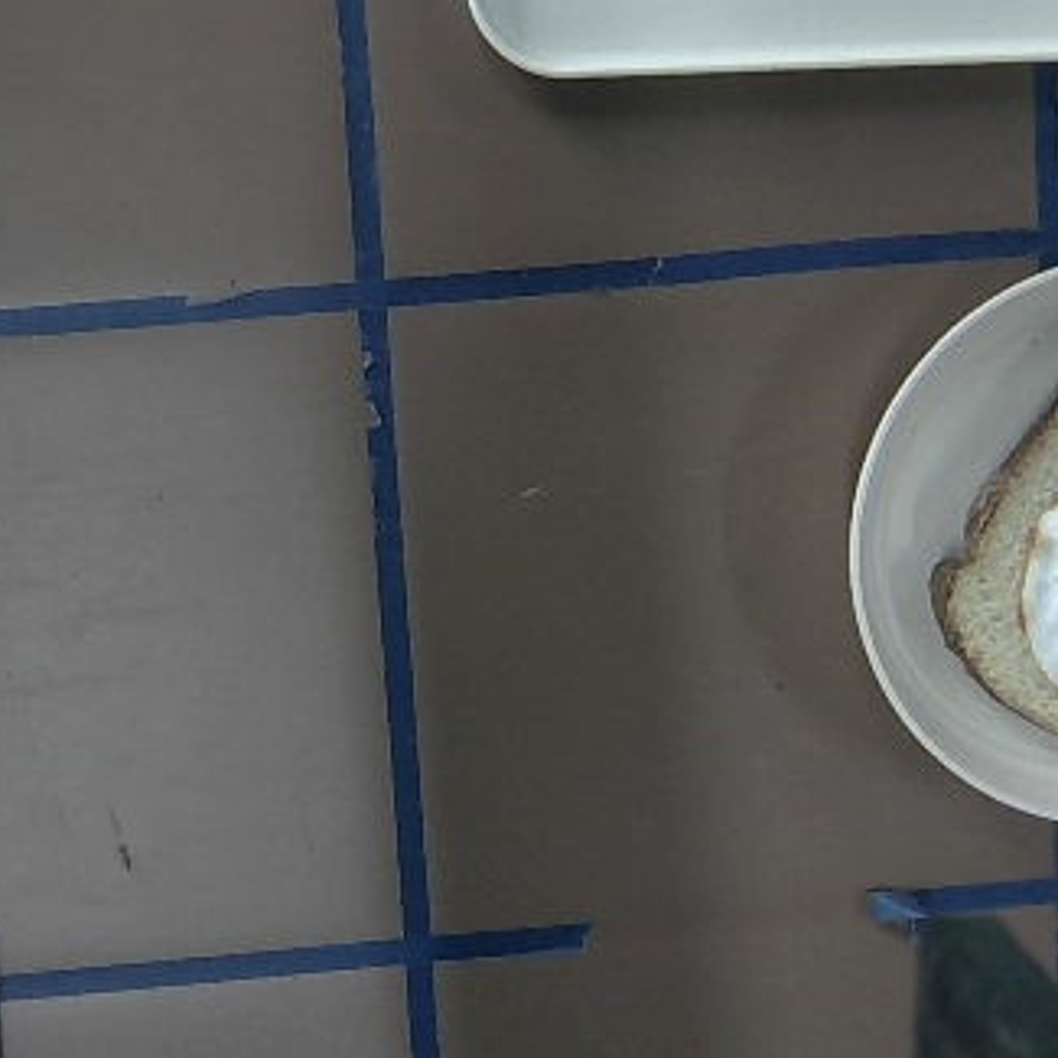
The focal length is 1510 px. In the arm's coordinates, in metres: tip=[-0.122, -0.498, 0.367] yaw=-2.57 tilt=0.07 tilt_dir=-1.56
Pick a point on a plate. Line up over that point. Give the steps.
Plate: pixel (1004, 362)
Where the gripper would land: (332, 527)
Error right in the picture ≈ 0.233 m
Error up in the picture ≈ 0.052 m
Picture right, in the arm's axes = (cos(yaw), sin(yaw)) = (cos(-2.57), sin(-2.57)) = (-0.841, -0.541)
Picture up, in the arm's axes = (-sin(yaw), cos(yaw)) = (0.541, -0.841)
Move = error right × picture right + error up × picture up = 0.233 × (-0.841, -0.541) + 0.052 × (0.541, -0.841) = (-0.168, -0.170) m
Goal = tip + move = (-0.122, -0.498) + (-0.168, -0.170) = (-0.290, -0.668) m
Distance to move = √((-0.168)² + (-0.170)²) = 0.239 m
Lined up already (within 0.02 m)? 0.239 ≥ 0.02, so no
